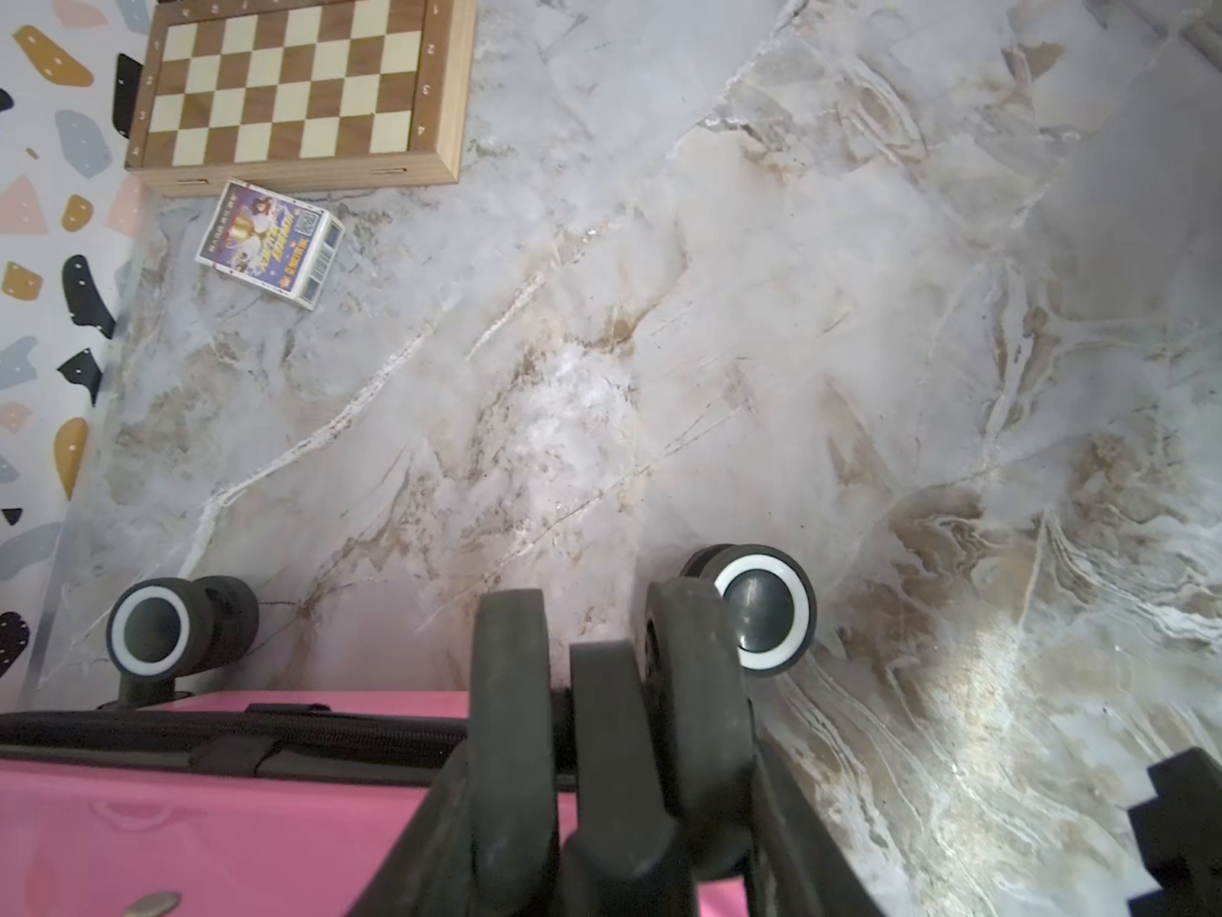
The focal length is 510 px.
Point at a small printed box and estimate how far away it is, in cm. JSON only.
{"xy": [272, 237], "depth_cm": 33.5}
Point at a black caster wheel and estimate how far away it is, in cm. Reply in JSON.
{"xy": [766, 590], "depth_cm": 23.5}
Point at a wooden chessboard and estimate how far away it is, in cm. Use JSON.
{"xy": [287, 93], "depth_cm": 33.3}
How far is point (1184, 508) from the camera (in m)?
0.24
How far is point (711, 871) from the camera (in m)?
0.07
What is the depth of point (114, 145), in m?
0.39
